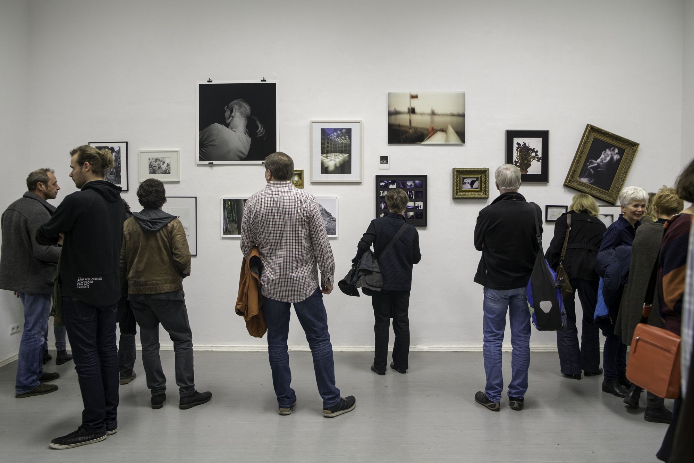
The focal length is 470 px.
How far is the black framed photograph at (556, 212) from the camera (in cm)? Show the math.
Edges: (545, 210), (567, 210)
True size ≈ 23.6 cm
Size in the image = 567 − 545 = 22 px
Depth = focal length × true size ÷ size in the image = 470 × 23.6 ÷ 22 = 504.2 cm
